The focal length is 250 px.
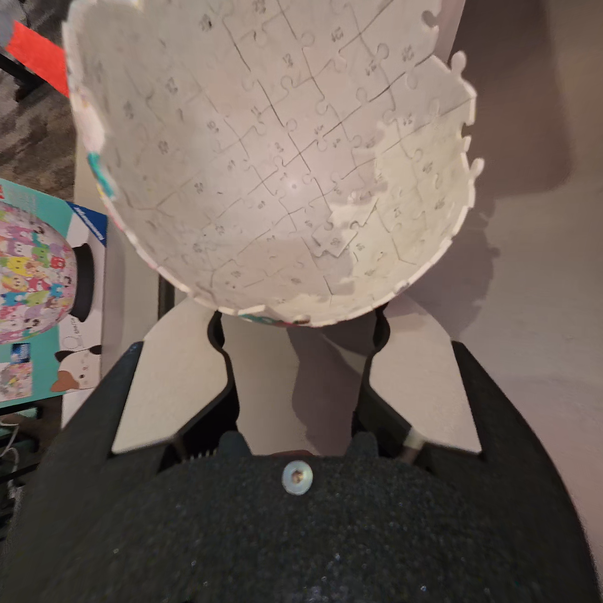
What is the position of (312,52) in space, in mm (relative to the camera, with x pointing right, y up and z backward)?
(5, 106, -108)

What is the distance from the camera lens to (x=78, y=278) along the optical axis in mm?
260

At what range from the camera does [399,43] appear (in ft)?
0.324

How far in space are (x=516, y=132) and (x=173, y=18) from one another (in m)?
0.169

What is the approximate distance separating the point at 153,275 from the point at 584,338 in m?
0.314

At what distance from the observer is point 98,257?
0.909 ft

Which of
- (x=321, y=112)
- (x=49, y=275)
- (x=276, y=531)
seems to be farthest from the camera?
(x=49, y=275)

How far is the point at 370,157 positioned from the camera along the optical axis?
12.9 cm

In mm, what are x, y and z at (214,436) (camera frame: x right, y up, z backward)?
(-24, -37, -69)

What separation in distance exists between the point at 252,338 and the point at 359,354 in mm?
83

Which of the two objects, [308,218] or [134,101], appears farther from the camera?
[308,218]

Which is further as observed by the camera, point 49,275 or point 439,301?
point 49,275

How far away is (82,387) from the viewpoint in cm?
25.7

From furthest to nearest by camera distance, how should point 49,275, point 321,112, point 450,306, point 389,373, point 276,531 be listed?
1. point 49,275
2. point 450,306
3. point 321,112
4. point 389,373
5. point 276,531

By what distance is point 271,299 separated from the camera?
108 mm

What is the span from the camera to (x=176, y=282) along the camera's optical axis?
0.077 m

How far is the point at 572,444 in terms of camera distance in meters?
0.121

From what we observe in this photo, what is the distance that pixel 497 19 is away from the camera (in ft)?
0.479

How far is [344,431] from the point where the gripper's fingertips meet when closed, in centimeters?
10.2

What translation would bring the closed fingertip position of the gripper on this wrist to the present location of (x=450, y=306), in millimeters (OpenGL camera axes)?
(88, -12, -3)

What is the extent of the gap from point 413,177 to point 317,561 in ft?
0.436

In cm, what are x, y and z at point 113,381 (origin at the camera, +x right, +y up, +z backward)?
(-5.4, -2.3, -7.3)

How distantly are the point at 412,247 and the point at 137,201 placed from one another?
0.334 ft

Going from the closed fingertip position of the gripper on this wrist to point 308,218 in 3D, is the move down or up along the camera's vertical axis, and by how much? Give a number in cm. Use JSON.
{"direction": "up", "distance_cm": 4.0}

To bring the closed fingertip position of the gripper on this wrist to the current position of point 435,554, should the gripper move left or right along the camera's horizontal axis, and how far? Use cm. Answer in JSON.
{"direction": "right", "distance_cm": 2.3}

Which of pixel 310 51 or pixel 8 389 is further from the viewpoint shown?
pixel 8 389

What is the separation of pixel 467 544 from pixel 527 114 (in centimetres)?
19.6
